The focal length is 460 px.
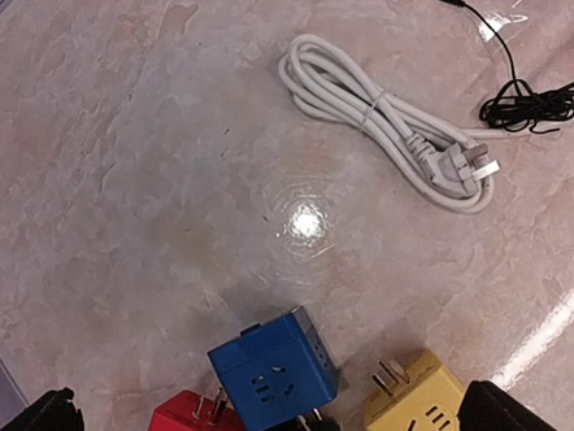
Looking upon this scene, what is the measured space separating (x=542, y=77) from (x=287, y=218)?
0.228 meters

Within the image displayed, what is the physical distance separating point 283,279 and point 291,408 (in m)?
0.097

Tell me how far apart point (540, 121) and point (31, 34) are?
472 mm

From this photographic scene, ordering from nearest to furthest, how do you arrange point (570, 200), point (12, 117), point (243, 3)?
point (570, 200) → point (243, 3) → point (12, 117)

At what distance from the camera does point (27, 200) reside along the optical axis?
1.198 feet

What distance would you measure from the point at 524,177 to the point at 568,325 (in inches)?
4.49

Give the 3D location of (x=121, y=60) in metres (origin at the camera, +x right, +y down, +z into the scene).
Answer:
(-0.144, -0.135, 0.366)

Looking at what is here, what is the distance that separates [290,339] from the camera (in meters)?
0.259

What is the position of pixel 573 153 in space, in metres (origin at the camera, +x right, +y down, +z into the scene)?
(0.218, -0.044, 0.300)

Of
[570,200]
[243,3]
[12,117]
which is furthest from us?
[12,117]

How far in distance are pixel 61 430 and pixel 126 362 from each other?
0.269 metres

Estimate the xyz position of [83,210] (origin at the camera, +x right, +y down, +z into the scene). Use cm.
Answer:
(-16.8, -0.2, 35.4)

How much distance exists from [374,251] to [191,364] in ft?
0.517

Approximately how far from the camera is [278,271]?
0.324 metres

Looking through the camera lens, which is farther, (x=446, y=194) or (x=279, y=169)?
(x=279, y=169)

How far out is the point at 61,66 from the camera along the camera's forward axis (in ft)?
1.236

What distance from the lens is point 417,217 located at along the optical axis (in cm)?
31.4

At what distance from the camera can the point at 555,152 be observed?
0.992 feet

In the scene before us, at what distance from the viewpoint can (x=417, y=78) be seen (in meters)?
0.325

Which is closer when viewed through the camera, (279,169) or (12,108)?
(279,169)

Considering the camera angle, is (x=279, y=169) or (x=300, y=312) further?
(x=279, y=169)

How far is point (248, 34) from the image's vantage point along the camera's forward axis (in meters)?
0.350

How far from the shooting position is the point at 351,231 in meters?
0.320
